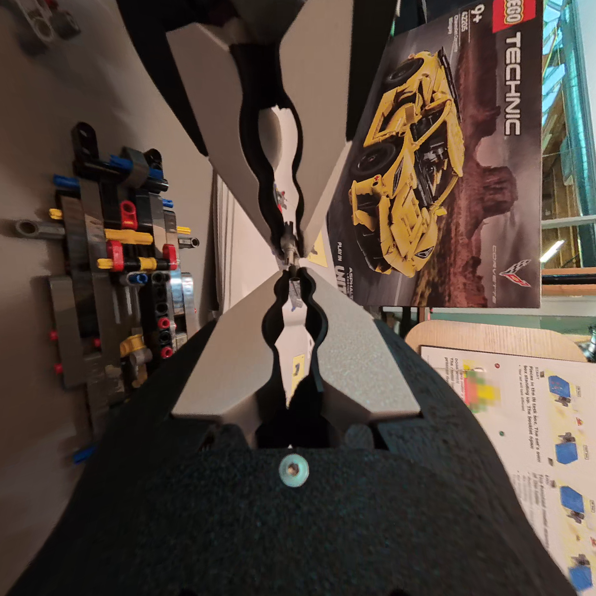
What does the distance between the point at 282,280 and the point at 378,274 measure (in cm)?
28.2

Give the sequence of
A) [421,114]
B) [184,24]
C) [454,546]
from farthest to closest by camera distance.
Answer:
[421,114] > [184,24] > [454,546]

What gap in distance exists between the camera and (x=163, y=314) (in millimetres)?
133

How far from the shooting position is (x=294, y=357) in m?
0.309

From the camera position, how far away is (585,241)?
3060 mm

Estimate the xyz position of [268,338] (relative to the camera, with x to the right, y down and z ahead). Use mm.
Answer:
(-11, 15, 92)

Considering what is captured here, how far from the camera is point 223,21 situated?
0.303ft

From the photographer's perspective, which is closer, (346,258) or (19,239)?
(19,239)

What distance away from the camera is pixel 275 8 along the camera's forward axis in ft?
0.301

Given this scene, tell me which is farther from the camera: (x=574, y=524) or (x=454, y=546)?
(x=574, y=524)

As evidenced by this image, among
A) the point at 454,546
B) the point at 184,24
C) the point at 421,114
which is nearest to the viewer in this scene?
the point at 454,546

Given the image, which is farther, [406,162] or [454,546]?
[406,162]

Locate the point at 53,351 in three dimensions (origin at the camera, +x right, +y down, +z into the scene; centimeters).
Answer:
(-11.8, 2.6, 12.0)

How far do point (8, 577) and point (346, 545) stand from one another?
168 mm

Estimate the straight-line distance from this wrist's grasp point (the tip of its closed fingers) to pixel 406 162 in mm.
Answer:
305

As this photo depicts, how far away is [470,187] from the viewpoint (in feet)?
1.040

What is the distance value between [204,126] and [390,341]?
0.375 ft

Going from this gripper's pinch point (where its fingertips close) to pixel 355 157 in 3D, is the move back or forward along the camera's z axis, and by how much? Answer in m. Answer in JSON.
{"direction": "forward", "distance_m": 0.232}

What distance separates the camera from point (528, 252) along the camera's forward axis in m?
0.294

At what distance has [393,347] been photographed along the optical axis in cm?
8.3

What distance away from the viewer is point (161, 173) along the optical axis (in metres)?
0.139

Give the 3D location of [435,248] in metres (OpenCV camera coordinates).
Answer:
(0.185, -0.067, 0.338)

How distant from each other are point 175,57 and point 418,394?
0.461ft

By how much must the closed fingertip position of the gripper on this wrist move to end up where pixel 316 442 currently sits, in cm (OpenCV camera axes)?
(1.6, 13.3, 5.2)

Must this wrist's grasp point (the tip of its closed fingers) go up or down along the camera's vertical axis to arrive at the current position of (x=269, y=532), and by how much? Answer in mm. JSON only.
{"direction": "down", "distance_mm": 54}

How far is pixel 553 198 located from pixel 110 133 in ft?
17.279

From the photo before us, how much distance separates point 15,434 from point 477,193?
44.8 cm
